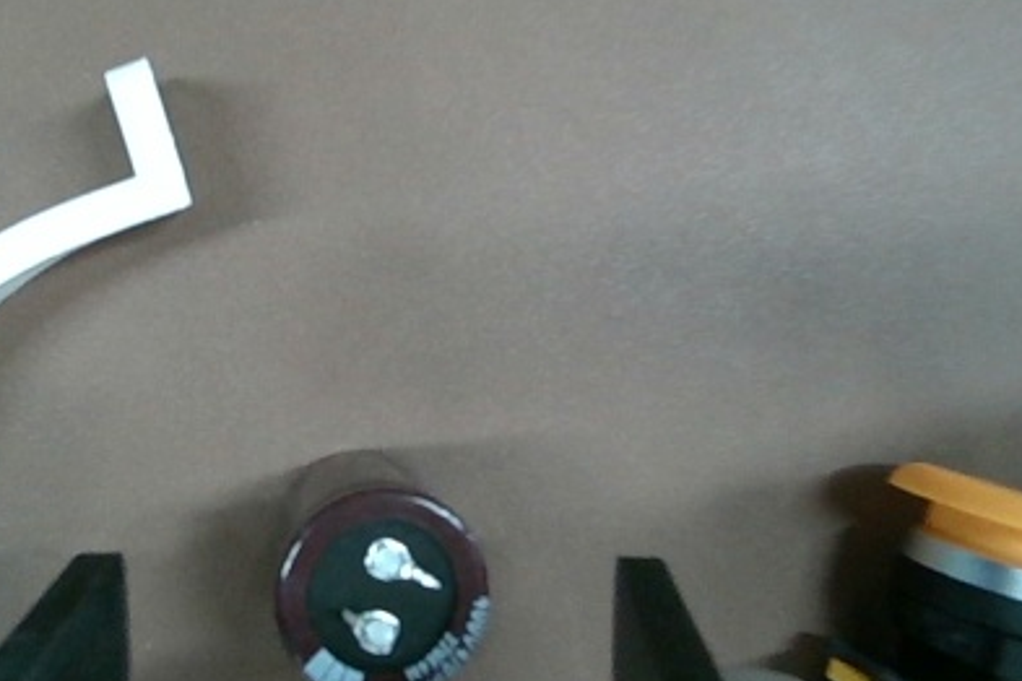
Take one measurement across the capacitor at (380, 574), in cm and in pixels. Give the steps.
Real span: about 2.7 cm
Endpoints: (277, 583), (485, 566)
Span in pixels = sqrt((485 - 277)^2 + (583 - 566)^2) = 209 px
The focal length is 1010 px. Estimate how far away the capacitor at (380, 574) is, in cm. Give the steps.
Depth = focal length * real span / span in pixels = 1010 * 2.7 / 209 = 13.0 cm
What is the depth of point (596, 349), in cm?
19.1
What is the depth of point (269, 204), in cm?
18.5
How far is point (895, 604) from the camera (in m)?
0.181
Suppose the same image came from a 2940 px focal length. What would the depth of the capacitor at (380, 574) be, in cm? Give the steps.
Depth = focal length * real span / span in pixels = 2940 * 2.7 / 209 = 38.0 cm
